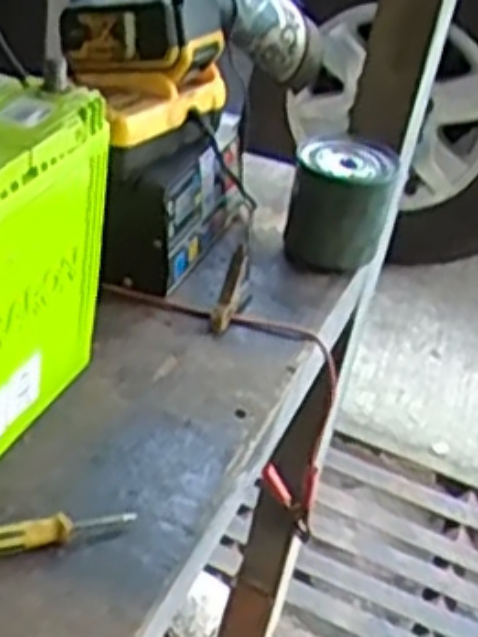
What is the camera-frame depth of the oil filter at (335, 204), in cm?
86.7
